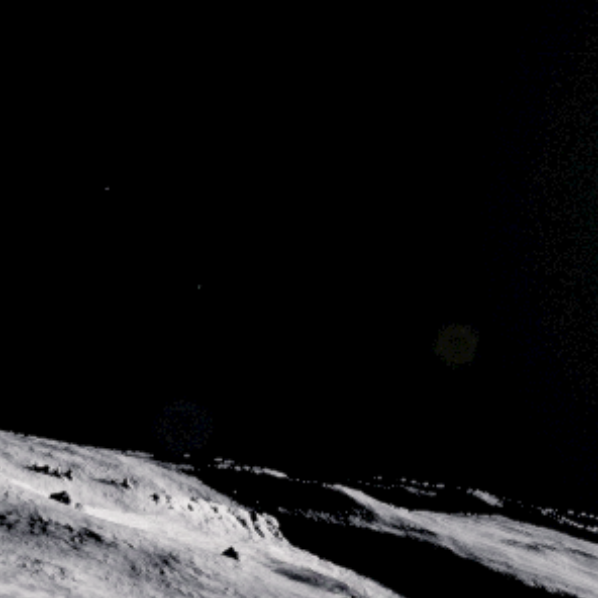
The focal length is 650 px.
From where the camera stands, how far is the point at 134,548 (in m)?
65.0

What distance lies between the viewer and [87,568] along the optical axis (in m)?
52.6

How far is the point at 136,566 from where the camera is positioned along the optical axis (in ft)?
189

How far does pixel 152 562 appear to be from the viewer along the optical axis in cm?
6066

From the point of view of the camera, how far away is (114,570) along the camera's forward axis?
5406cm

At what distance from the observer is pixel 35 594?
3204 cm

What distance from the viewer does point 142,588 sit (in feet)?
162
